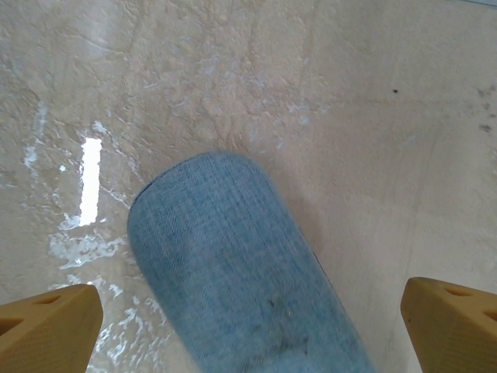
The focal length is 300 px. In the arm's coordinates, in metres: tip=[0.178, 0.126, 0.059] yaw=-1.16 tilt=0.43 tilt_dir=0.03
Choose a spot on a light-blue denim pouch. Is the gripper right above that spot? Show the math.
Light-blue denim pouch: pixel (234, 272)
Where the gripper would land: (242, 282)
Gap right in the image ≈ -0.003 m
Gap up in the image ≈ 0.003 m
Image right, in the arm's axes = (cos(yaw), sin(yaw)) = (cos(-1.16), sin(-1.16)) = (0.399, -0.917)
Image up, in the arm's axes = (-sin(yaw), cos(yaw)) = (0.917, 0.399)
Move = gap right × image right + gap up × image up = -0.003 × (0.399, -0.917) + 0.003 × (0.917, 0.399) = (0.002, 0.004) m
Goal = tip + move = (0.178, 0.126) + (0.002, 0.004) = (0.180, 0.130) m
Length of the move = √(0.002² + 0.004²) = 0.004 m
Lined up (within 0.02 m)? 0.004 < 0.02, so yes
